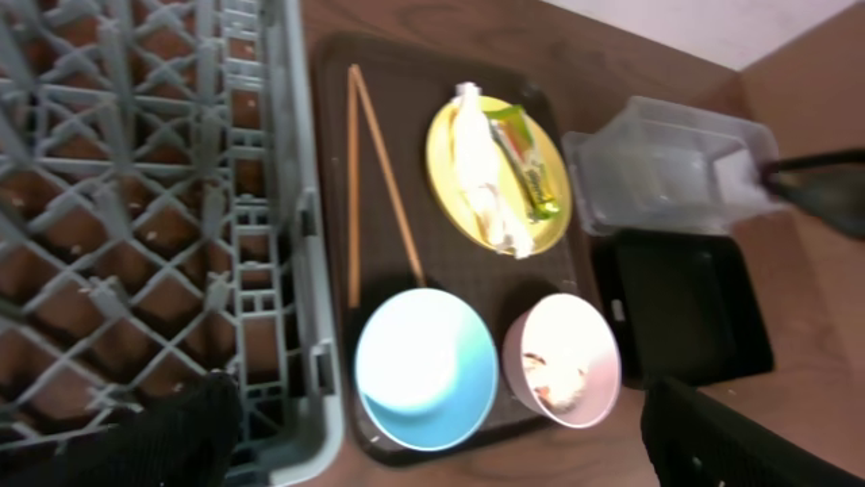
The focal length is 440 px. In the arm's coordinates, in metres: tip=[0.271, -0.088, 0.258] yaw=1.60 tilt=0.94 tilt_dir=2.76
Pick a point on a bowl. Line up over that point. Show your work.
Bowl: at (425, 359)
Going straight down, the gripper lands at: (257, 410)
Offset right in the picture ≈ 0.131 m
Offset up in the picture ≈ 0.044 m
Picture right, in the arm's axes = (cos(yaw), sin(yaw)) = (cos(1.60), sin(1.60)) = (-0.029, 1.000)
Picture up, in the arm's axes = (-sin(yaw), cos(yaw)) = (-1.000, -0.029)
Move = offset right × picture right + offset up × picture up = 0.131 × (-0.029, 1.000) + 0.044 × (-1.000, -0.029) = (-0.048, 0.130) m
Target = tip + move = (0.271, -0.088) + (-0.048, 0.130) = (0.223, 0.042) m
Length of the move = √((-0.048)² + 0.130²) = 0.139 m
Lined up already (within 0.02 m)? 0.139 ≥ 0.02, so no
